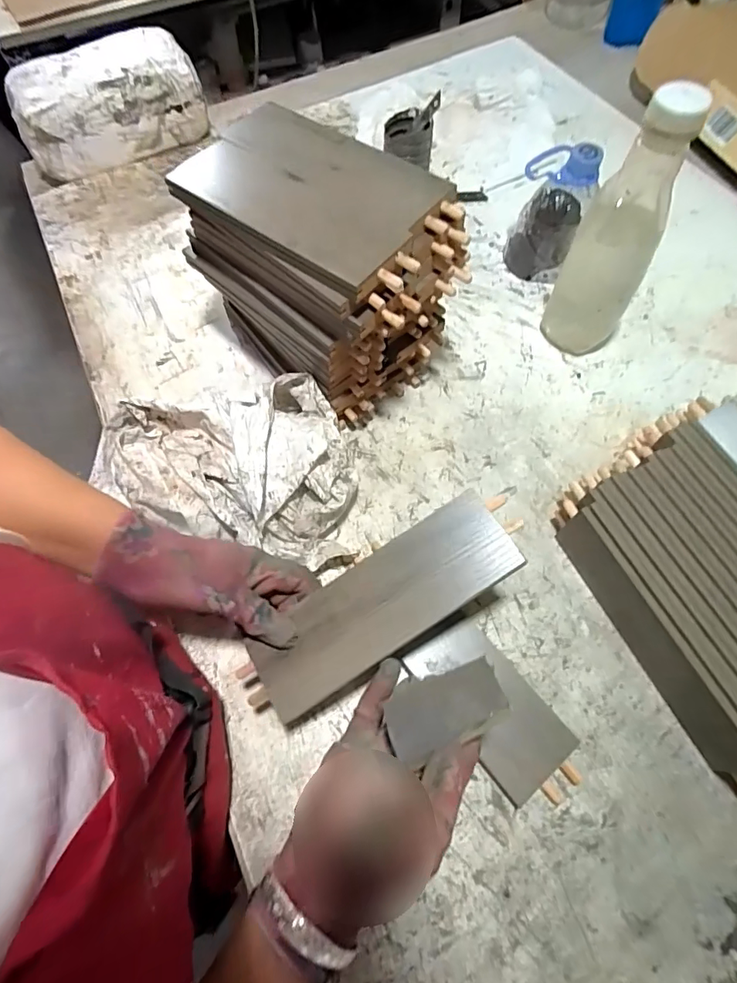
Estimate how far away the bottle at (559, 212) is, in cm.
51.4
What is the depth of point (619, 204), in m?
0.40
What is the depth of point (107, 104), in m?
0.62
